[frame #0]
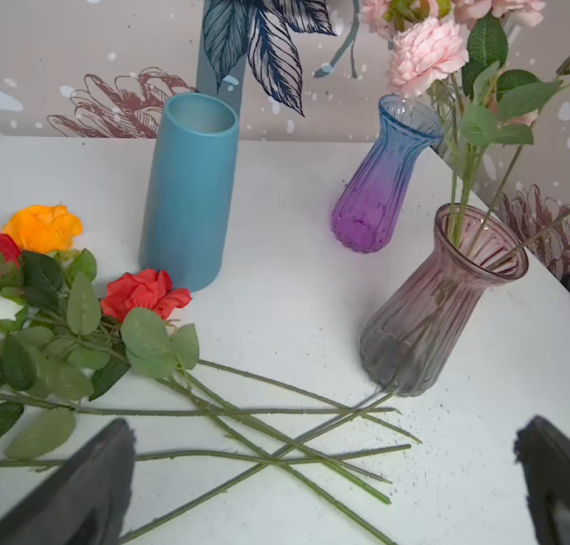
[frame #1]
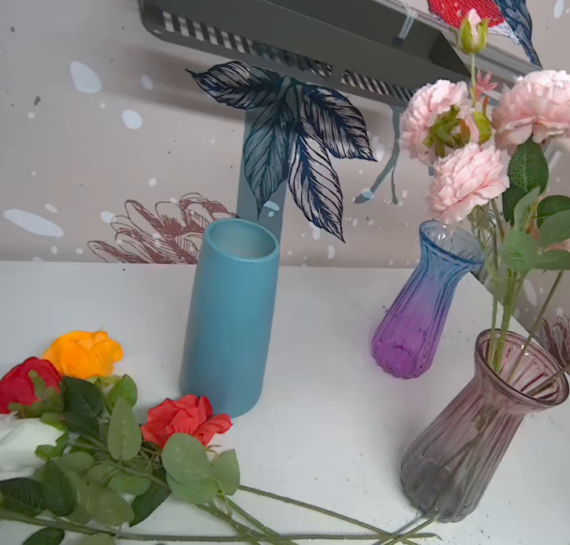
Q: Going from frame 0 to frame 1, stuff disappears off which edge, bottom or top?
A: Bottom
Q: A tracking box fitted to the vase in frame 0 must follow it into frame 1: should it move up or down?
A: Down
